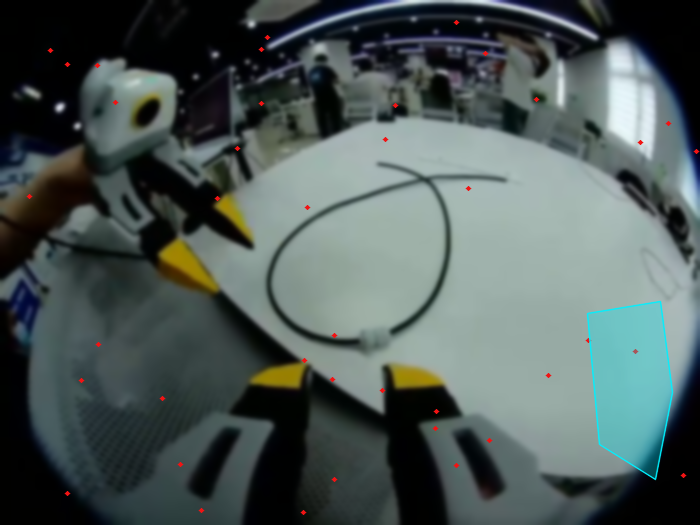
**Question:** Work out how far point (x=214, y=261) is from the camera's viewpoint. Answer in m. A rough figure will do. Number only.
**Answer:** 0.39

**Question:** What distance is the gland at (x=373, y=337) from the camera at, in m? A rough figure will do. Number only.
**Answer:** 0.23

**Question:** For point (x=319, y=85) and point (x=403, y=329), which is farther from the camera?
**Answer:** point (x=319, y=85)

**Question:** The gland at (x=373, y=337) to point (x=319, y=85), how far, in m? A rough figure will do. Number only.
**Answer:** 3.99

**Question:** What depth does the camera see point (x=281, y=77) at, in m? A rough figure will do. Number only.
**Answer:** 4.48

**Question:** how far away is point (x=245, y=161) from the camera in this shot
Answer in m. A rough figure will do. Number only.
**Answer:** 0.76

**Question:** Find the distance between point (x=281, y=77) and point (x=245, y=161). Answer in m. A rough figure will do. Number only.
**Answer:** 6.12

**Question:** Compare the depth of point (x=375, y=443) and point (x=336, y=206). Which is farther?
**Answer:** point (x=336, y=206)

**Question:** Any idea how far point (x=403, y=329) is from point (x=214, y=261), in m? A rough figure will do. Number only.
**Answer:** 0.36

